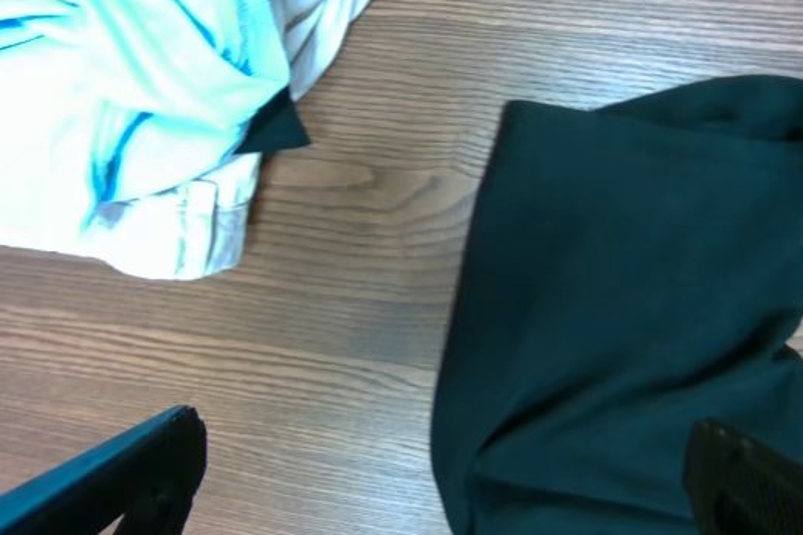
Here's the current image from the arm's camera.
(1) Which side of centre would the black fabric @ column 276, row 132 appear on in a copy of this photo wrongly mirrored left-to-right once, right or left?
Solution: right
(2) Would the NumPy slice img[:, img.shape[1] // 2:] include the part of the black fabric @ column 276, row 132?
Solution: no
